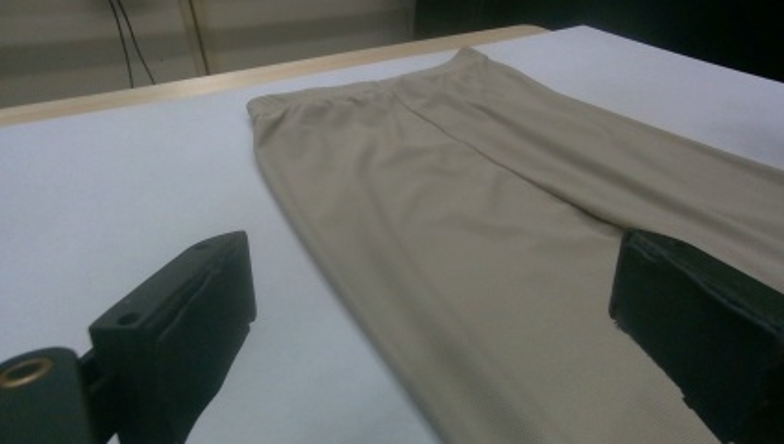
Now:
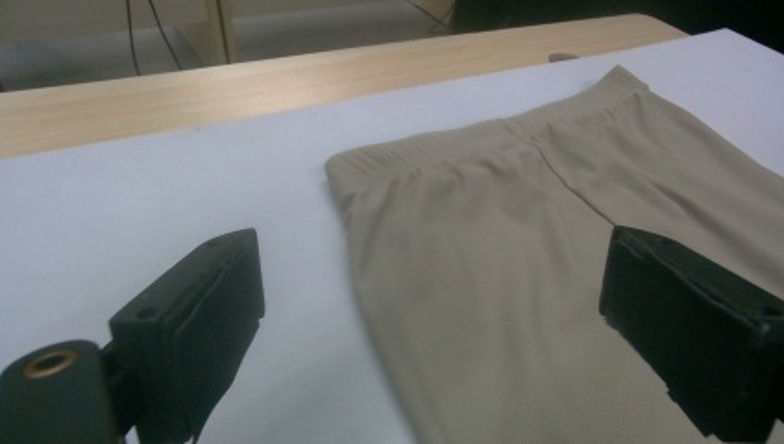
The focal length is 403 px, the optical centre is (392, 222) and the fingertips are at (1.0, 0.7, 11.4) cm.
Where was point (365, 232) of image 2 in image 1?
[264, 130]
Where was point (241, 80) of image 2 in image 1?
[202, 85]
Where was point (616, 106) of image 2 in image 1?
[461, 69]
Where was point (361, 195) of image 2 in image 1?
[263, 114]
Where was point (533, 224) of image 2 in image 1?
[378, 128]
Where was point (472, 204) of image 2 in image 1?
[336, 117]
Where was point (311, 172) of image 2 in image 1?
[237, 111]
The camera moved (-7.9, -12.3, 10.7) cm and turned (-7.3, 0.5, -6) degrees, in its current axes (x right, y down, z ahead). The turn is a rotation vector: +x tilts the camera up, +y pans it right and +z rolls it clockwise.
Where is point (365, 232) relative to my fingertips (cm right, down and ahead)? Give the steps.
Match in image 1: (264, 130)
Lens distortion: small
With the camera's turn undone = (264, 130) rotated by (7.3, -0.5, 6) degrees = (268, 60)
Parallax in y = 60 - 232 = -172 px
Pixels from centre = 60 - 222 = -162 px
Depth = (focal length * move down - pixels from centre * move ahead) / parallax = (403 * (-12.3) - (-162) * 10.7) / (-172) = (-4956.9 - (-1733.4)) / (-172) = -3223.5 / (-172) = 18.7 cm
Right of the camera = (x - centre x) * depth / focal length = (365 - 392) * 18.7 / 403 = -1.3 cm
Down from the camera = (y - centre y) * depth / focal length = (232 - 222) * 18.7 / 403 = 0.5 cm
From the fingertips = (right, down, depth) - fingertips = (-1.3, 0.5, 18.7) - (1.0, 0.7, 11.4) = (-2.3, -0.2, 7.3) cm
Is that point where the fingertips would close? no
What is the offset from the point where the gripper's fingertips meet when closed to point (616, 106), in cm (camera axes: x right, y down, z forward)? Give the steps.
Match in image 1: (461, 69)
Lens distortion: small
With the camera's turn undone = (461, 69) rotated by (7.3, -0.5, 6) degrees = (481, 16)
Parallax in x = 481 - 616 = -135 px
Pixels from centre = 481 - 392 = 89 px
Depth = (focal length * move right - pixels from centre * move ahead) / parallax = (403 * (-7.9) - 89 * 10.7) / (-135) = (-3183.7 - 952.3) / (-135) = -4136 / (-135) = 30.6 cm
Right of the camera: about 17.2 cm
Down from the camera: about -8.9 cm
From the fingertips = (right, down, depth) - fingertips = (17.2, -8.9, 30.6) - (1.0, 0.7, 11.4) = (16.2, -9.6, 19.2) cm
Is that point where the fingertips would close? no
